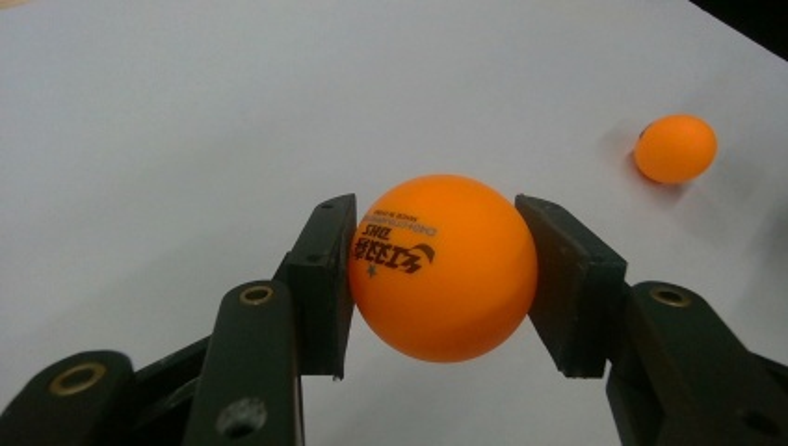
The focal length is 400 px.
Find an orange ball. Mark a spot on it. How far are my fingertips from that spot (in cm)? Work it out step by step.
Where the fingertips would meet: pixel (430, 230), depth ≈ 11.2 cm
Orange ball: pixel (677, 144), depth ≈ 22.3 cm
Forward = object depth - fingertip depth = 22.3 - 11.2 = 11.1 cm
Right of the fingertips ≈ 14.8 cm
Down from the fingertips ≈ -4.6 cm
Distance = sqrt(forward^2 + right^2 + down^2) = sqrt(11.1^2 + 14.8^2 + (-4.6)^2) = 19.1 cm
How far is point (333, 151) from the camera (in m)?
0.215
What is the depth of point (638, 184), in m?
0.246
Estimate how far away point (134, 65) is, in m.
0.218
